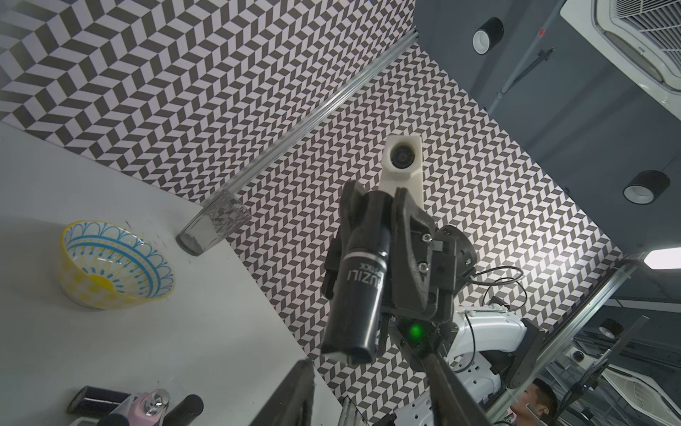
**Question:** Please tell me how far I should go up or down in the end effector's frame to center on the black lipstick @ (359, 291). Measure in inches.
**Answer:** 0.9 up

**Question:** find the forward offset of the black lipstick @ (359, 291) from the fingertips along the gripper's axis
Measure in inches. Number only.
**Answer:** 0.5

